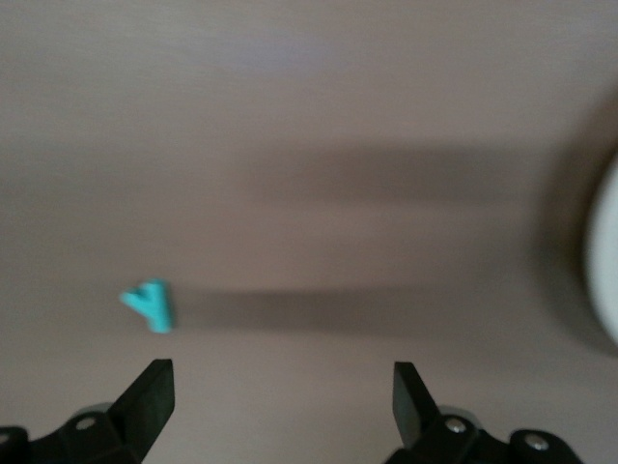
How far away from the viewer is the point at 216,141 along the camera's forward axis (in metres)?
0.20

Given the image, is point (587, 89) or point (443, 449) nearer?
point (443, 449)

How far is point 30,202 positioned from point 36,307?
0.07 metres

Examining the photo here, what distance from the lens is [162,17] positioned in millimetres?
181

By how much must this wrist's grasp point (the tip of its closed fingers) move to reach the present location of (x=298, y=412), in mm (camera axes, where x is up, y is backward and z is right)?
(-66, -99, 2)

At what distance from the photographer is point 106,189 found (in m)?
0.21

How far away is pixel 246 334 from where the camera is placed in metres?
0.24

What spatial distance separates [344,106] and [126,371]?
0.735 feet

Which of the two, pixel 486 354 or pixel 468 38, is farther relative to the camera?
pixel 486 354

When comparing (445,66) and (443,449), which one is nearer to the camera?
(443,449)

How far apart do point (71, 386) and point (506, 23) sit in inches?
13.58

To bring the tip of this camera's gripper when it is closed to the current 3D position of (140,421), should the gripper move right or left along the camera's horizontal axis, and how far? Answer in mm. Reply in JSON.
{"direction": "left", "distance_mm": 45}

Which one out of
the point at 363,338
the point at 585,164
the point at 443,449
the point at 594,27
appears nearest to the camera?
the point at 443,449

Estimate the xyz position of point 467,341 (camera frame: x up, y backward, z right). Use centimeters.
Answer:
(-7.0, -24.0, 10.1)

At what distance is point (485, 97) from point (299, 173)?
10.3cm

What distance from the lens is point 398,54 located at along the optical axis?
18.4 cm

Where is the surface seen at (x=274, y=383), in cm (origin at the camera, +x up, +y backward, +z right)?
(-10.2, -25.5, -2.5)

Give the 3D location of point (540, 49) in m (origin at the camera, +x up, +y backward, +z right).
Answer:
(0.090, -0.182, 0.112)

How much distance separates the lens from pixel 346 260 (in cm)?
22.3

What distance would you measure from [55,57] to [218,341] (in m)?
0.18

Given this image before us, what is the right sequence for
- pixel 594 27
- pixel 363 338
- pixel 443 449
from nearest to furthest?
pixel 443 449
pixel 594 27
pixel 363 338

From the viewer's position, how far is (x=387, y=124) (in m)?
0.20

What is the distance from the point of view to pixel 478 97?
19.0cm

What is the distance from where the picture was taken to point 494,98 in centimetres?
19.0

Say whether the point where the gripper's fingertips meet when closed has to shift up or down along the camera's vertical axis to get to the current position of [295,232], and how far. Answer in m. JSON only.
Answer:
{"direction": "up", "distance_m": 0.060}

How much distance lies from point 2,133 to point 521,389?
353mm

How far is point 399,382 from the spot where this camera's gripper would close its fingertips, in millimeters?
52
